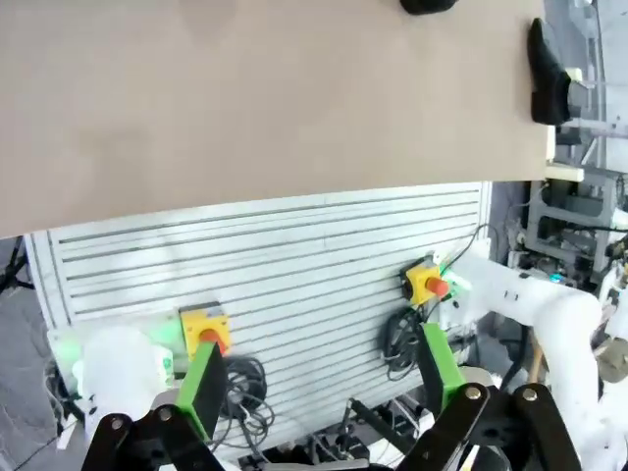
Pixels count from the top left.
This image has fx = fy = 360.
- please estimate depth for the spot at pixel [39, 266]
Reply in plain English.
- The distance from the camera to the spot at pixel [39, 266] comes out to 45.3 cm.
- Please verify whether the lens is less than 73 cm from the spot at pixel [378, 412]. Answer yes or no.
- No
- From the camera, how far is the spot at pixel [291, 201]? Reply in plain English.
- Along the camera's viewing axis, the spot at pixel [291, 201] is 65.2 cm out.
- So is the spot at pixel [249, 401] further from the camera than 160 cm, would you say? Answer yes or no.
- No
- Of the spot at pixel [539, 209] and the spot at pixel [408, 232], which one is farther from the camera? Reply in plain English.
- Comparing how far the spot at pixel [408, 232] and the spot at pixel [539, 209] are from the camera, the farther is the spot at pixel [539, 209].
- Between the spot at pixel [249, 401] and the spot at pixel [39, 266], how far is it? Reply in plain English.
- Taking depth into account, the spot at pixel [39, 266] and the spot at pixel [249, 401] are 48.7 cm apart.
